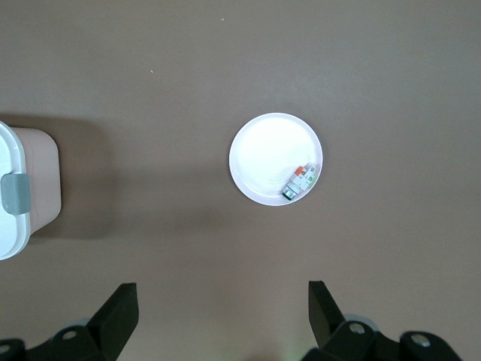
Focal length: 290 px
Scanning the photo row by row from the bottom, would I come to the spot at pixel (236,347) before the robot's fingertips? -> Yes.
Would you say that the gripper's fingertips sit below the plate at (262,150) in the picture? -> Yes.
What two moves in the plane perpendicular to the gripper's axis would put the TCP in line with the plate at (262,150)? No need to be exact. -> To line the gripper up with the plate at (262,150) in its own frame, it should move 2 inches to the right and 3 inches up.
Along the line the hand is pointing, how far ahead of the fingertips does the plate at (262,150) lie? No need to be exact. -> For the fingertips to be even with the plate at (262,150), the arm must advance 17 inches.
